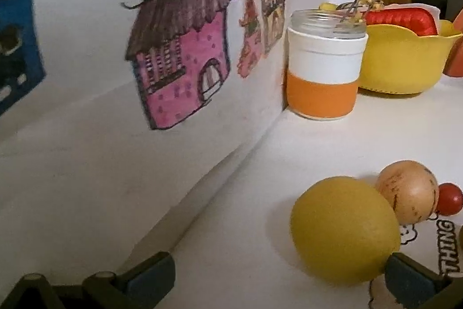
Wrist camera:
Input: In actual dimensions, is the yellow lemon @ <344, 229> or the white-and-orange jar shorter in length?
Output: yellow lemon
Input: The red cherry tomato @ <450, 201> is the destination. Which way should the white-and-orange jar be pushed: left or right?
Output: right
Input: To reach the yellow lemon, does the red cherry tomato @ <450, 201> need to go left or right, judging by the image?
Output: left
Input: Which is it for the yellow lemon to reach the white-and-orange jar: farther from the camera, or closer to it?
Output: farther
Input: Toward the white-and-orange jar in the image: is the red cherry tomato @ <450, 201> moved up or down?
Output: up
Input: Considering only the image's vertical axis, to reach the yellow lemon, which way does the white-and-orange jar need to move?
Output: down
